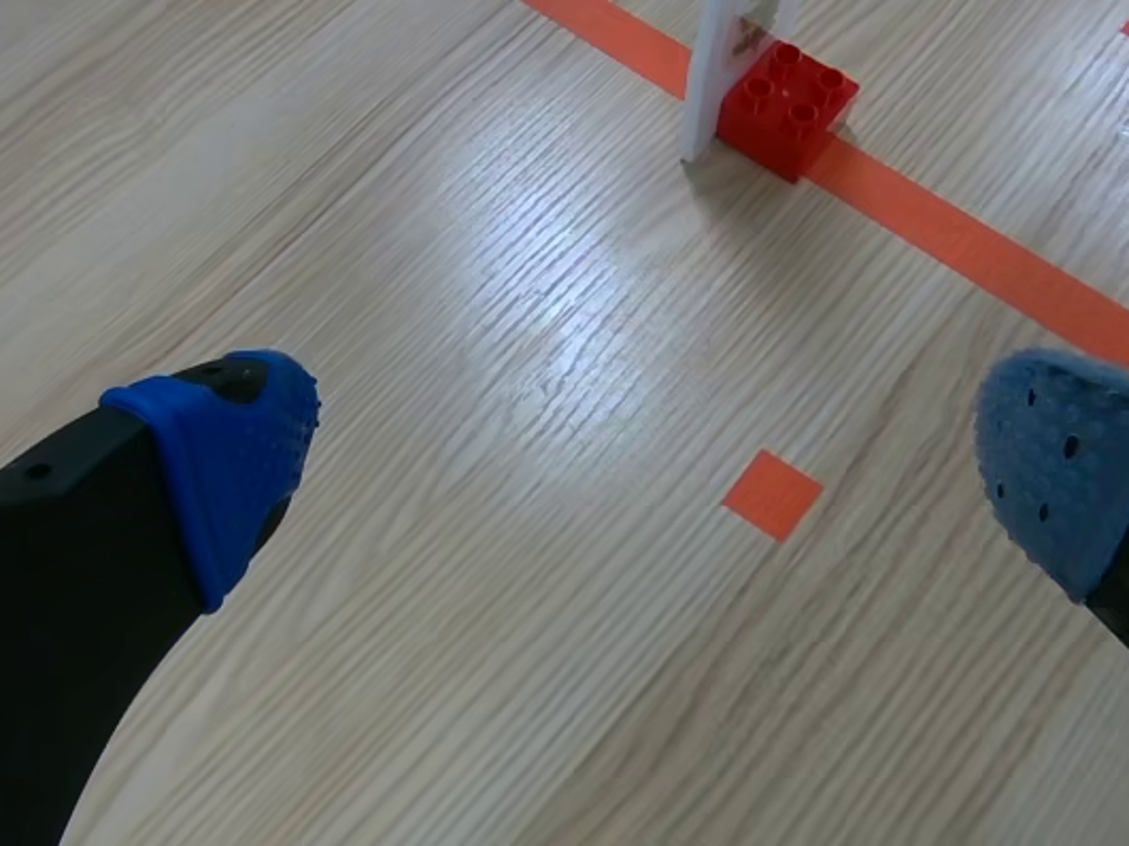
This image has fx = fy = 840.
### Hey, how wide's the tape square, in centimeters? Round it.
about 2 centimetres

